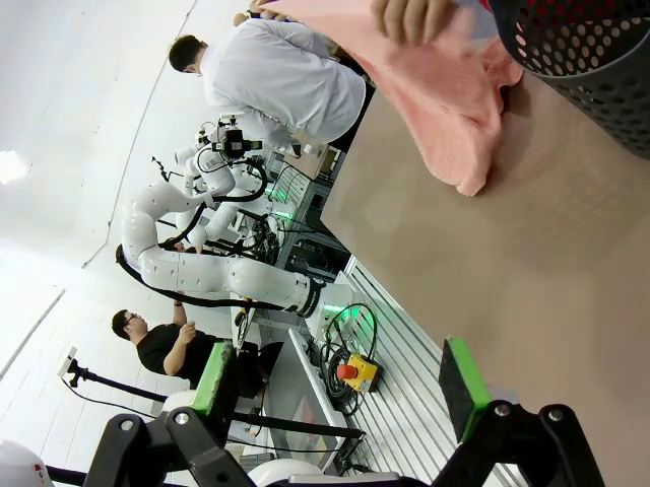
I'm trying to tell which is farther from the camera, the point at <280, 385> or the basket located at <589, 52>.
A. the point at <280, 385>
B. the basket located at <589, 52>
A. the point at <280, 385>
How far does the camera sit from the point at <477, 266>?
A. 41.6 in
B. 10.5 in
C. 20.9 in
C. 20.9 in
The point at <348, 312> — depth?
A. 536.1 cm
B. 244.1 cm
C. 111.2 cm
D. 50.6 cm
C. 111.2 cm
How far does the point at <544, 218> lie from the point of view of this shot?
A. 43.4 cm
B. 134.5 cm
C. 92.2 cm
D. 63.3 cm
A. 43.4 cm
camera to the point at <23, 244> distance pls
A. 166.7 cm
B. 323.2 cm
B. 323.2 cm
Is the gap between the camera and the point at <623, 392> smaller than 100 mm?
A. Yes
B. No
B. No
